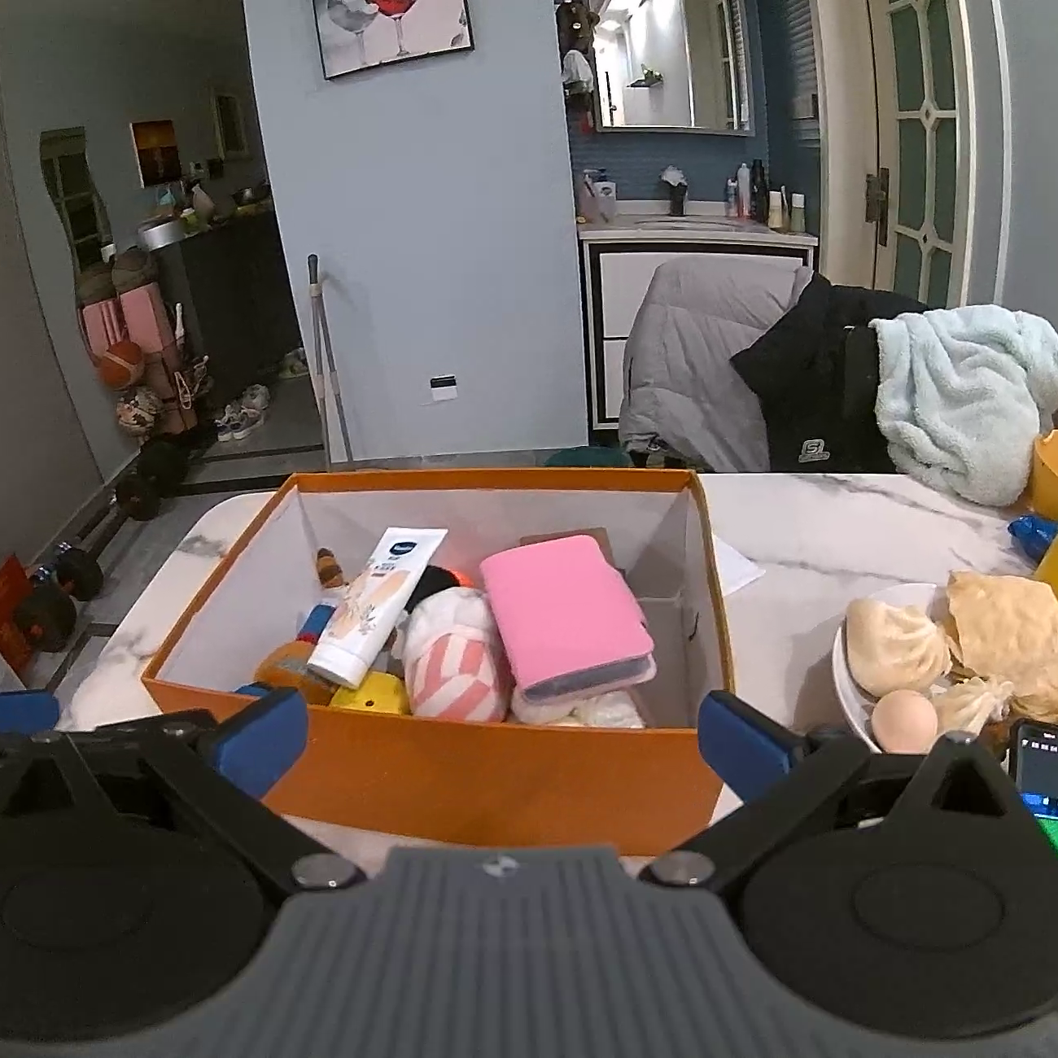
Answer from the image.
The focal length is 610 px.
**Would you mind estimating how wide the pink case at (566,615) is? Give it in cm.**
8.0 cm

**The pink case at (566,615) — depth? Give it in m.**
0.336 m

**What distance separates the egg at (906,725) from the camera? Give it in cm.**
29.6 cm

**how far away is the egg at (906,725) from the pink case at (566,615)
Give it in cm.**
21.9 cm

